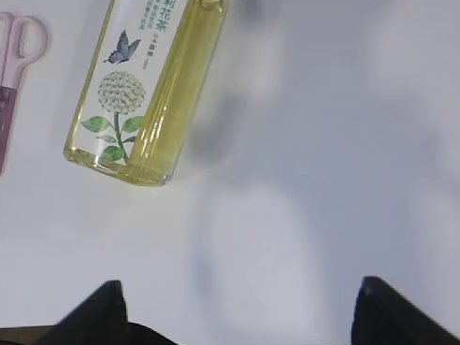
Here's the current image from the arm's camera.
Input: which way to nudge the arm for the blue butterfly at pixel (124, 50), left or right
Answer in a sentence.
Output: Measured against the claw, the blue butterfly at pixel (124, 50) lies left.
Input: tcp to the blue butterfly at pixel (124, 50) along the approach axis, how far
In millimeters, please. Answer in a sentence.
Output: Projected onto the approach axis, the distance from the fingertips to the blue butterfly at pixel (124, 50) comes to 182 millimeters.
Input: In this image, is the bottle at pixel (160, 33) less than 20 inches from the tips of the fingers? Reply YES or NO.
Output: YES.
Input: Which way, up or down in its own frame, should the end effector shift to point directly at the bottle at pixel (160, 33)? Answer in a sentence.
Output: For pointing at the bottle at pixel (160, 33), the required vertical shift in the end effector's frame is up.
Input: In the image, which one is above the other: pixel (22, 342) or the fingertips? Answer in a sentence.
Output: In the image, the fingertips are above pixel (22, 342).
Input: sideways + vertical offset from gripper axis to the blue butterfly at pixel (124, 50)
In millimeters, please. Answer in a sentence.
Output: The sideways and vertical offset from the gripper's axis to the blue butterfly at pixel (124, 50) is 62 millimeters left and 40 millimeters up.
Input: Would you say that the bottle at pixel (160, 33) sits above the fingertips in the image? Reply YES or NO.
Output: YES.
